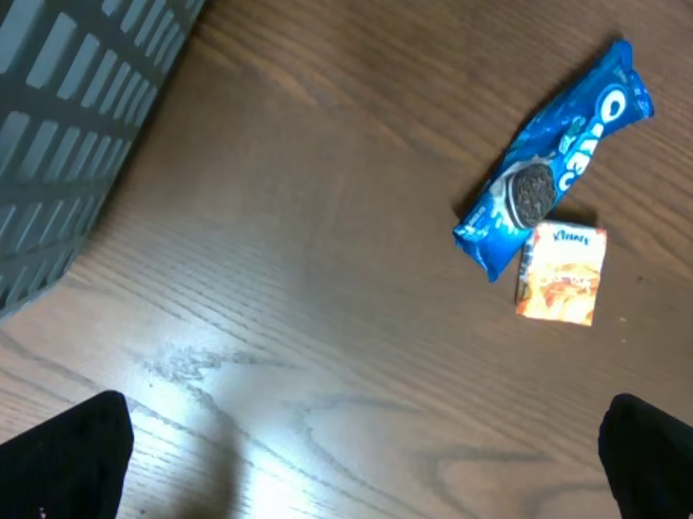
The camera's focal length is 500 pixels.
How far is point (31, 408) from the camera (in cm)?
35.3
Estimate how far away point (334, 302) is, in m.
0.372
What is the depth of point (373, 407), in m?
0.383
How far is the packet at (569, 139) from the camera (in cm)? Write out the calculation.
Physical size ≈ 17.7 cm
Opposite edges: (465, 250), (634, 72)
Size in the image = √((634 - 465)² + (250 - 72)²) = 245 px
Depth = focal length · physical size / size in the image = 500 · 17.7 / 245 = 36.1 cm
